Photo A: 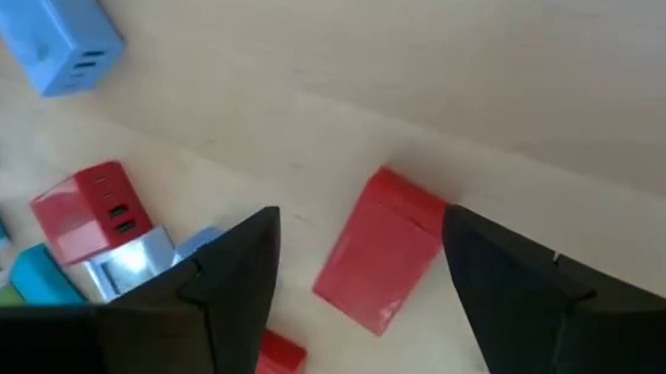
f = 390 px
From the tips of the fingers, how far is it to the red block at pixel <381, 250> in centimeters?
4.3
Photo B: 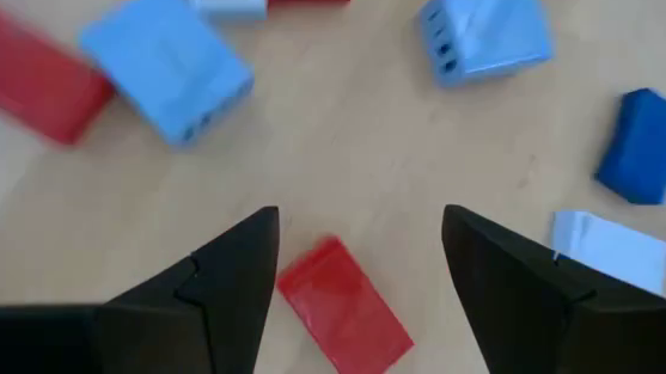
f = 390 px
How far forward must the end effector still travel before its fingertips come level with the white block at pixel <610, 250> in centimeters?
8.2
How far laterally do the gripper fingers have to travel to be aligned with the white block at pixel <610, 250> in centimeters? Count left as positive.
-14.2
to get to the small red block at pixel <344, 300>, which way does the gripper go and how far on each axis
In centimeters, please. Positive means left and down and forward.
0.4, 6.4, 4.3
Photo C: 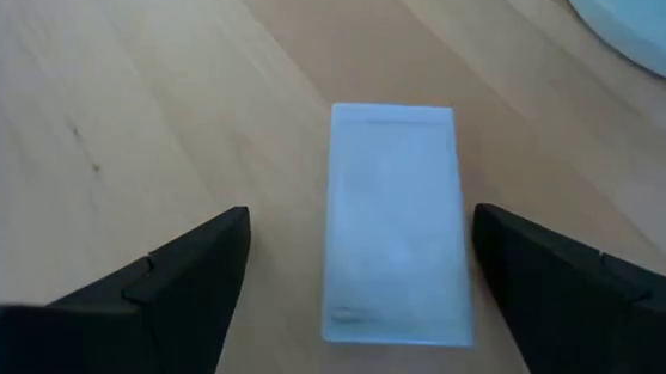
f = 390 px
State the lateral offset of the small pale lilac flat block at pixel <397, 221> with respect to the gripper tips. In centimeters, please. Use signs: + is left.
-0.7
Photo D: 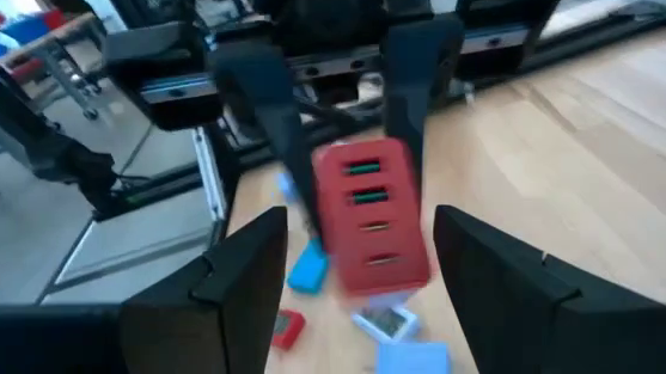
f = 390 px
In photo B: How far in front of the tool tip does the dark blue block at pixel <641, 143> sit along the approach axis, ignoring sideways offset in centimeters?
11.4
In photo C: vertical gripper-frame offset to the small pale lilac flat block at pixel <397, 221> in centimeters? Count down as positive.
-0.6
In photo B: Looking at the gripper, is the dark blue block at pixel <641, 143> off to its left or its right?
right
